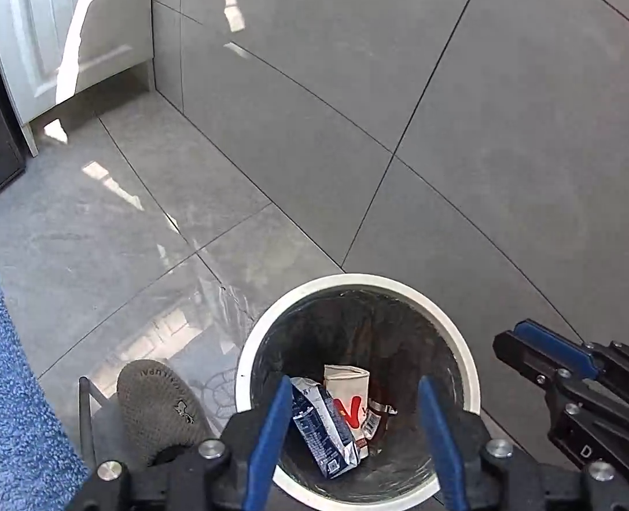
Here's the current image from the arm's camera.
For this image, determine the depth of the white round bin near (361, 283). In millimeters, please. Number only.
371

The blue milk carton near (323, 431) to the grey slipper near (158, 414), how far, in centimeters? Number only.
23.5

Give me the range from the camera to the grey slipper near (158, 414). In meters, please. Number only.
0.429

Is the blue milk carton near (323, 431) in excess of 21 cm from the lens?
yes

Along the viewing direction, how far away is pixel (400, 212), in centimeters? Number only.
48.5

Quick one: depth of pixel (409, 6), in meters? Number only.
0.292

